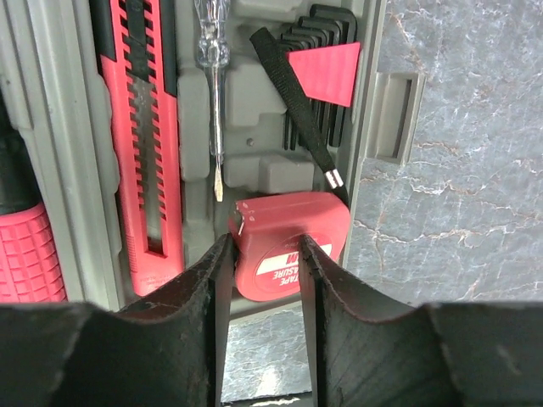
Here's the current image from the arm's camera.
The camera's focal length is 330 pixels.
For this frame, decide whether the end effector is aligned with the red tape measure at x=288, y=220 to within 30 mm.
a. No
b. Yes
b. Yes

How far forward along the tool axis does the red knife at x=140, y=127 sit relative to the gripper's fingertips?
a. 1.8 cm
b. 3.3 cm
a. 1.8 cm

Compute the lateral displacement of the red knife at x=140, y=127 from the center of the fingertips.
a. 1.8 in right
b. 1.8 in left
b. 1.8 in left

